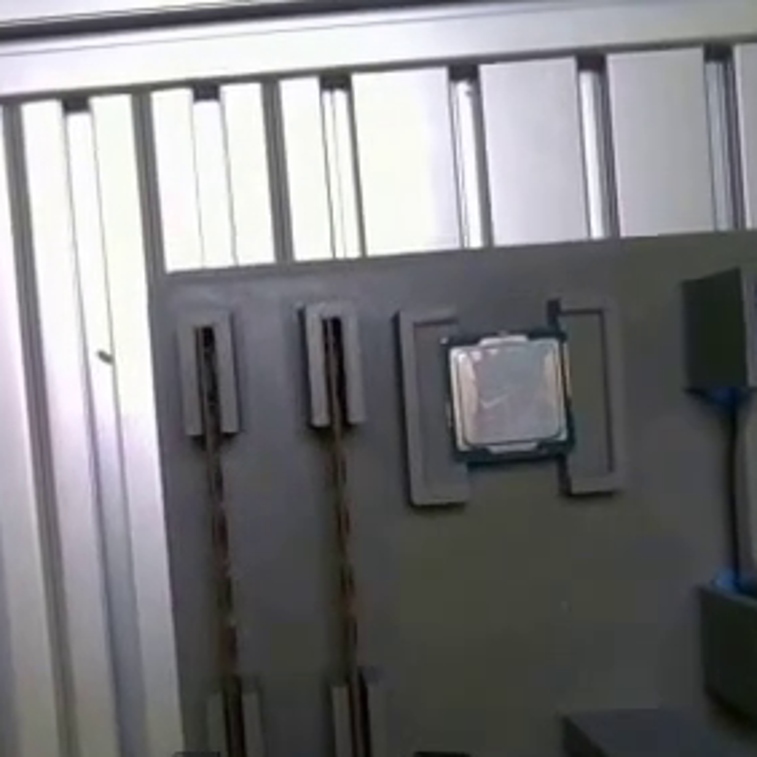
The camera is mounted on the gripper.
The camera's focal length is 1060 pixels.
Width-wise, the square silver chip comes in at 34 millimetres.
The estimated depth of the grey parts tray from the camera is 322 millimetres.
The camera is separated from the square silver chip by 308 millimetres.
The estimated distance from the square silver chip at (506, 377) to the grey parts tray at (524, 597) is 68 millimetres.
